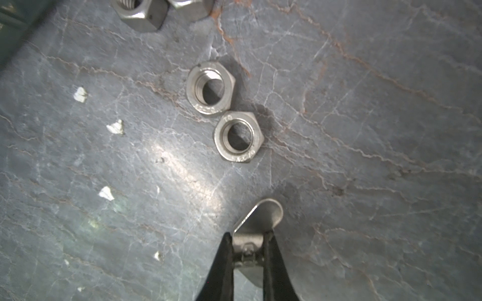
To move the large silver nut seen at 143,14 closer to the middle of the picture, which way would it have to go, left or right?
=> Right
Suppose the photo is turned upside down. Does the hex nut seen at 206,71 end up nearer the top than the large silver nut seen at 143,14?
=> Yes
